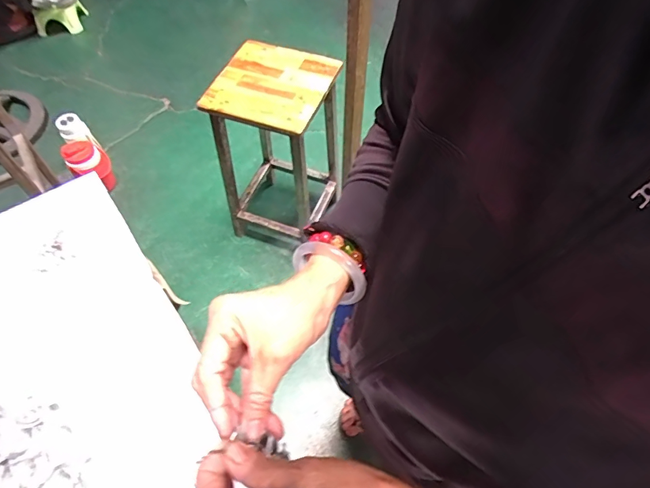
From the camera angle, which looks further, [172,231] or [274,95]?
[172,231]

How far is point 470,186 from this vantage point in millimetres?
246

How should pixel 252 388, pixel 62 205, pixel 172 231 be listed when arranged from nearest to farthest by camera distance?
pixel 252 388 < pixel 62 205 < pixel 172 231

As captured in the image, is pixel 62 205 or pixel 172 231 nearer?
pixel 62 205

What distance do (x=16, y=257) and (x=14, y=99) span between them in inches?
65.07

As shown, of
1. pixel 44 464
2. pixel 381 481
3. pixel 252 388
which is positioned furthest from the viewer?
pixel 44 464

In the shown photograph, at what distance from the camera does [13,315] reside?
0.59 m

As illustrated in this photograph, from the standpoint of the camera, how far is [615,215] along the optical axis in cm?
17.6

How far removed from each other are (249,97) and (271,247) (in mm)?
601

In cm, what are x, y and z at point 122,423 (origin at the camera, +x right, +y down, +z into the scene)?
(-24.3, 21.5, 51.2)

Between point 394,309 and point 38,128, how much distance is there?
7.373ft

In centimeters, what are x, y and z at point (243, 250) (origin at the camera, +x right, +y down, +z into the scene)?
(-29.6, 2.2, 154.3)

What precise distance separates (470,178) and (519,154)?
1.51 inches

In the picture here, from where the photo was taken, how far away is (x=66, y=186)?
696mm

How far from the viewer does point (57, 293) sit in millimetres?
613

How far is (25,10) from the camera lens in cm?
206.3

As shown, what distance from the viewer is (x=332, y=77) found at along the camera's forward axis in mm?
1142

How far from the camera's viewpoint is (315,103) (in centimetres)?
109.1

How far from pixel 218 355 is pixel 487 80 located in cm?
22.0

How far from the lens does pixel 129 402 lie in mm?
527

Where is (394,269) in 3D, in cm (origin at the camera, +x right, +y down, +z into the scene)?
(4.8, 1.8, 29.5)

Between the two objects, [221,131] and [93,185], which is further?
[221,131]

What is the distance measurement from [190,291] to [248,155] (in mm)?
619
